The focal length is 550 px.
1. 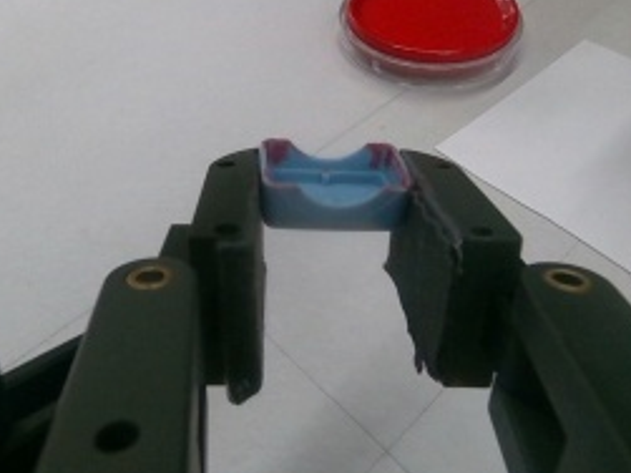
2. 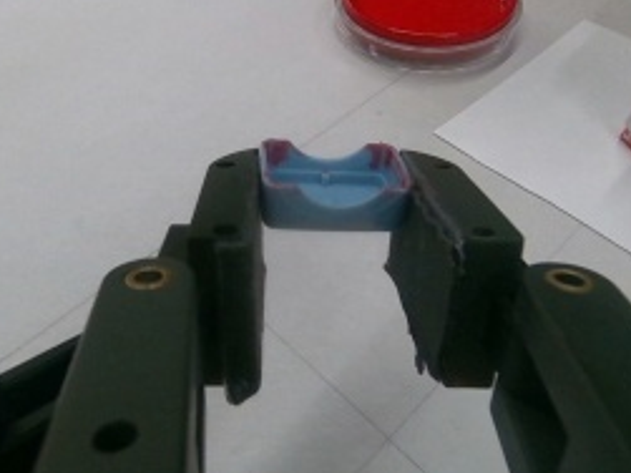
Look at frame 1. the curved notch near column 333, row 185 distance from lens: 8.5 cm.
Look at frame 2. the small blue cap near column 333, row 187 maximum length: 2.3 cm.
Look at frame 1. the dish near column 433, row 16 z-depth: 24.2 cm.
